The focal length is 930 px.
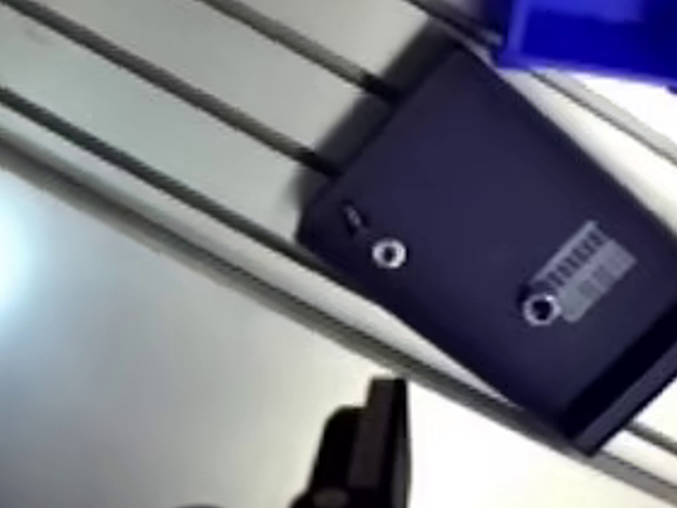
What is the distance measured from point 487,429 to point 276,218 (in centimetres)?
16.9

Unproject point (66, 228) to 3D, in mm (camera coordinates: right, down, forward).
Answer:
(-148, -14, 491)

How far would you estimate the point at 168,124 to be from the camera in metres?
0.476

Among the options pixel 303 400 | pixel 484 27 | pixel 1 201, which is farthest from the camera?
pixel 303 400

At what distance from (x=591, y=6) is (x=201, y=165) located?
214 mm

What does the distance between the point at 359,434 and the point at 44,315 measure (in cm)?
40.7

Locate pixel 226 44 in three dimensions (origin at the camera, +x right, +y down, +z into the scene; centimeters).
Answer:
(-5.8, -10.5, 45.8)

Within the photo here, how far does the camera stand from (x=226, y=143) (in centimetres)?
47.8

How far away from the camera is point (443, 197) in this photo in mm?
475

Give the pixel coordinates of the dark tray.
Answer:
(470, 187)

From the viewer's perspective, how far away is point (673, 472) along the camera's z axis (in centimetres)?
54.0

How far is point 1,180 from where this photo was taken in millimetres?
482

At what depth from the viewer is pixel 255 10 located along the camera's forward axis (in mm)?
455

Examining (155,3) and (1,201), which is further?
(1,201)

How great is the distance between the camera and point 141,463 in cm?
54.7

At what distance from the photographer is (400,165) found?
469 millimetres

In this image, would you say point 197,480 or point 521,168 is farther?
point 197,480

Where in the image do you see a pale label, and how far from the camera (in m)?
(583, 267), 0.482 m

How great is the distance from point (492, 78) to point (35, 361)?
0.305 m
